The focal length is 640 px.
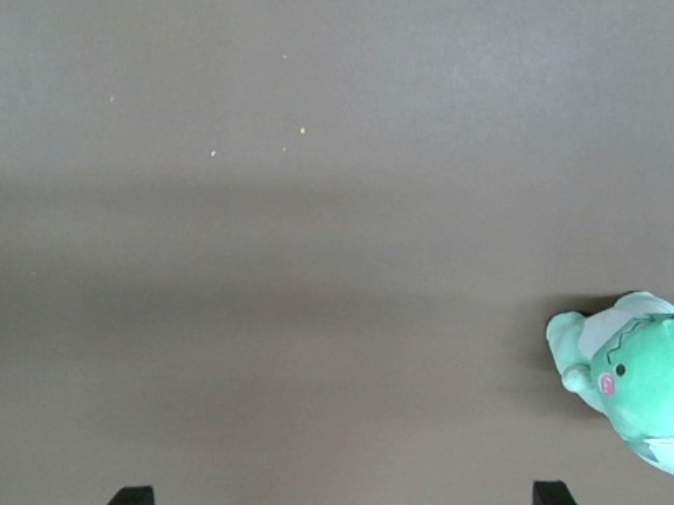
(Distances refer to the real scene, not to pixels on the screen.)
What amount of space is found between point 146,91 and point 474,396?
1.331 feet

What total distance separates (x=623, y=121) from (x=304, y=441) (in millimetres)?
417

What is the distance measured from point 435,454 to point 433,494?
0.044 meters

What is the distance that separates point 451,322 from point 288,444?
0.661 feet

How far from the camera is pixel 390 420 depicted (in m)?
0.612

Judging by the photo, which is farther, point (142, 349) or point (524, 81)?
point (142, 349)

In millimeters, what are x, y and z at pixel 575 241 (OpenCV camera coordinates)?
(214, -10, 558)

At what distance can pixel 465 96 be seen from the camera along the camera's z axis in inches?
21.28

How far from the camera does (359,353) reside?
1.971 feet

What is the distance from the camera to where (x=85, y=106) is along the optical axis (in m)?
0.575

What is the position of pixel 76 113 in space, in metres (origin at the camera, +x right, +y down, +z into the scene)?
(-0.226, -0.122, 0.577)

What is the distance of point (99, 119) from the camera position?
0.576 m

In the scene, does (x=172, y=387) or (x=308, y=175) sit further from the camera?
(x=172, y=387)

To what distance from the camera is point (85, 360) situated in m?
0.628

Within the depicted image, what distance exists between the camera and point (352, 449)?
0.623 meters

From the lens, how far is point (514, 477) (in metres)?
0.614
